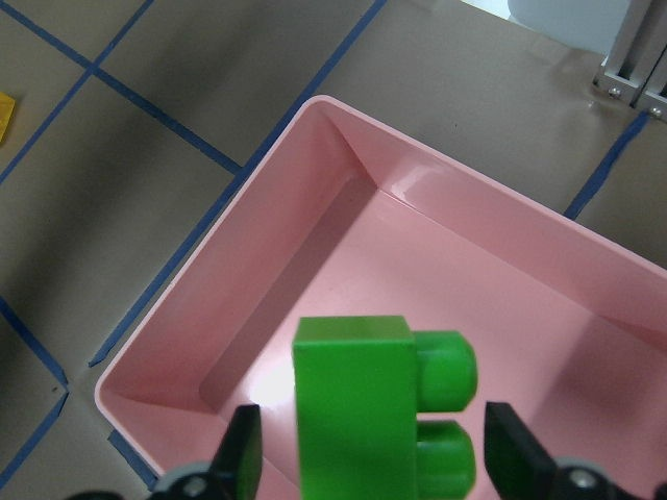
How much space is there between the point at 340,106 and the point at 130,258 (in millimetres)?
254

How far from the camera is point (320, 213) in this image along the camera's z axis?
399 millimetres

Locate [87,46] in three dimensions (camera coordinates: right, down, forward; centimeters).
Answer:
(-27.7, -22.8, 53.9)

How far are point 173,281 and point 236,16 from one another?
0.320 m

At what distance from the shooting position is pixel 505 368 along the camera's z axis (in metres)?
0.333

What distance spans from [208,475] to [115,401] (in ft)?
0.733

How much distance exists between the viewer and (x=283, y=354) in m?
0.376

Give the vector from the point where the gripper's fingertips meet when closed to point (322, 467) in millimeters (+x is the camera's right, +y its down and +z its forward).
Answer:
(-16, 11, -8)

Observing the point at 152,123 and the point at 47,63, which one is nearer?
the point at 152,123

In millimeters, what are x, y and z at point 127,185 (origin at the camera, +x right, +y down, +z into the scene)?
(-201, -62, 468)

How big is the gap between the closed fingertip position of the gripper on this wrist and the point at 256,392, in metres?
0.231

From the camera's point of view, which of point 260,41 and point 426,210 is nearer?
point 426,210

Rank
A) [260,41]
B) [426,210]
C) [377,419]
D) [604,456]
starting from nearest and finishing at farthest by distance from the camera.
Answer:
[377,419] < [604,456] < [426,210] < [260,41]

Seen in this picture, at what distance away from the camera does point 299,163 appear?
0.340m

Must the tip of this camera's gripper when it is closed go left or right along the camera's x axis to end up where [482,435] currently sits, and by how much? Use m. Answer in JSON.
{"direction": "right", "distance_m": 0.028}

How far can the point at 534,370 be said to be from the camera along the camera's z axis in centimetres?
32.8

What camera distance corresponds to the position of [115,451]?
0.394m

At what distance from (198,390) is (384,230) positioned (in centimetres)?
19.5

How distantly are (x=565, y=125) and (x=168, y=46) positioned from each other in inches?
15.51

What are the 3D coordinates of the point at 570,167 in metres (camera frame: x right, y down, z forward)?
(0.176, -0.062, 0.364)

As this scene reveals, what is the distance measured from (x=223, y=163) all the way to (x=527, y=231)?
0.278 meters

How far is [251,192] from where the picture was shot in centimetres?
31.6

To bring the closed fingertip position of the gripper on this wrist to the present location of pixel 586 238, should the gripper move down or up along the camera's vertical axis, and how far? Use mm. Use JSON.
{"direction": "up", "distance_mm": 64}

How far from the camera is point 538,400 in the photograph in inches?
12.70

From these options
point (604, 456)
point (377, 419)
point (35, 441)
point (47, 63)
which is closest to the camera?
point (377, 419)

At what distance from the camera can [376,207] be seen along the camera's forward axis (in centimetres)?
39.0
